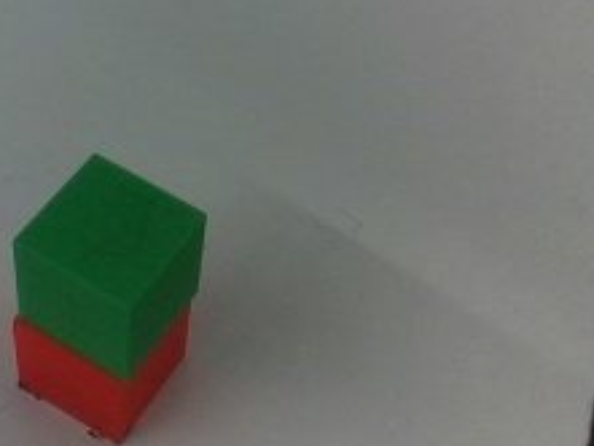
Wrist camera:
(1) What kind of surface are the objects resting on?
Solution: A plain, light grey surface
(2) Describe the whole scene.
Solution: Two blocks are stacked at the lower left, with a green one sitting on a red one. The rest of the pale grey surface is mostly empty, with a soft shadow stretching across it to the right. A small dark shape is just visible at the lower right edge.
(3) Which of these is closer to the viewer: point (404, 138) or the green cube at (108, 253)?
Solution: the green cube at (108, 253)
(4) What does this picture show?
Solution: A green cube is stacked on top of a red cube on a plain grey surface.
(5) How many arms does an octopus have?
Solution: An octopus has eight arms.
